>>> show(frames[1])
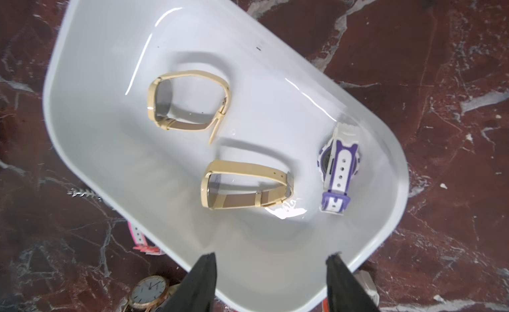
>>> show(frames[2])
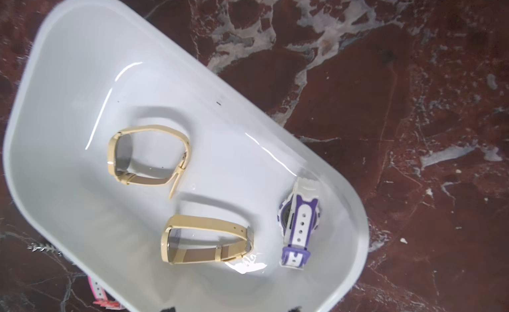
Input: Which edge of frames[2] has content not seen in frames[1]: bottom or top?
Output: top
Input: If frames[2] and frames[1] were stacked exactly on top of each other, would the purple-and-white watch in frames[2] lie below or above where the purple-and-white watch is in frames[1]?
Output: below
